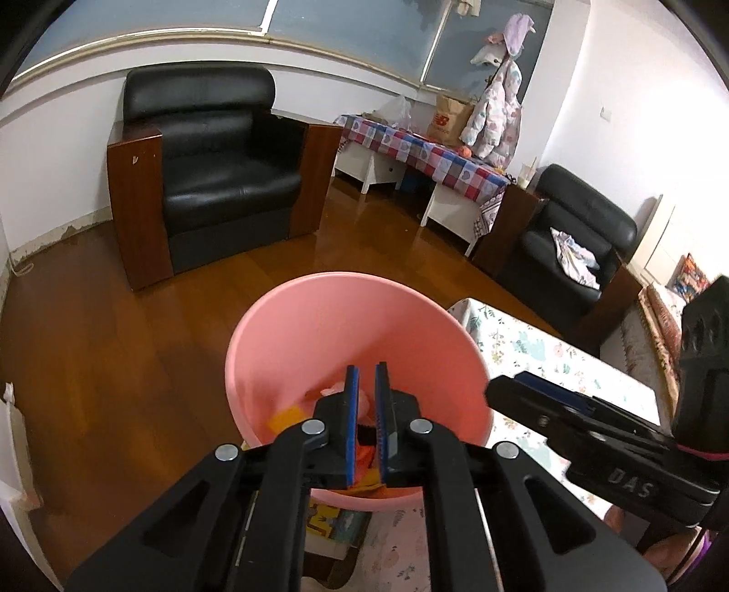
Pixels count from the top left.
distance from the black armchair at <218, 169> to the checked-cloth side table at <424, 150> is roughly one hundred seventeen centimetres
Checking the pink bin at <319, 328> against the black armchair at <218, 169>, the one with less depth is the pink bin.
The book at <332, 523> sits twenty-nine centimetres from the camera.
